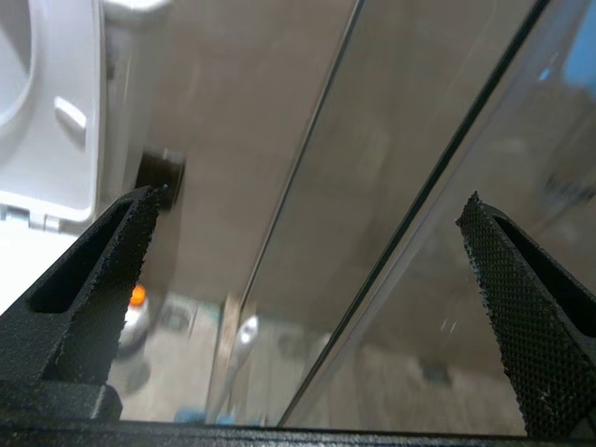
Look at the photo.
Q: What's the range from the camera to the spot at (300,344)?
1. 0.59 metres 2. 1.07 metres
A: 2.
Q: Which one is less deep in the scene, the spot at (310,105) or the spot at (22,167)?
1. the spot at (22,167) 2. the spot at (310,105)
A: 1.
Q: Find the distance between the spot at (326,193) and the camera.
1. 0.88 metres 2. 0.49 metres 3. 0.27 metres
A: 1.
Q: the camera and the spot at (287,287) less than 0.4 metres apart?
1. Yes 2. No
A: 2.
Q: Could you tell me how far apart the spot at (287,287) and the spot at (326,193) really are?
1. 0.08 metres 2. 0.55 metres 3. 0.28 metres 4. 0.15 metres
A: 3.
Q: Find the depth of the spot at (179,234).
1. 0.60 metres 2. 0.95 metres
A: 2.
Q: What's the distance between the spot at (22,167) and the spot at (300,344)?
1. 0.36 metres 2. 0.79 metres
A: 2.
